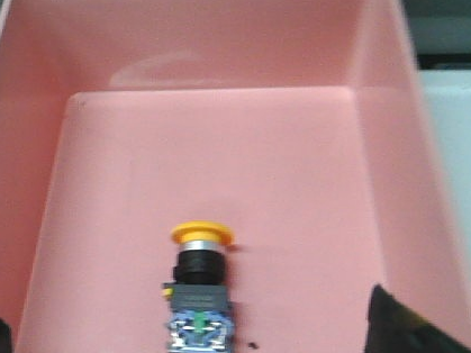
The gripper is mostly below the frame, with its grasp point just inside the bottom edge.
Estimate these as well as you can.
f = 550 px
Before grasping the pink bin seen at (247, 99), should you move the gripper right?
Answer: yes
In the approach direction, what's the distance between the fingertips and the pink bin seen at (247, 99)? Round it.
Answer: roughly 31 cm
